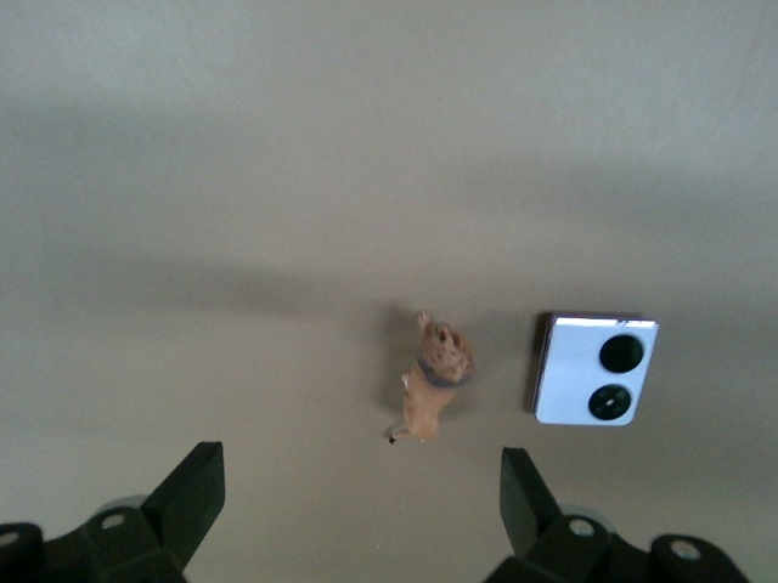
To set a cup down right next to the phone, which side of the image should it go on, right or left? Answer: right
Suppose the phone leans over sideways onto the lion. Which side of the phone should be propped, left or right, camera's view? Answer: left
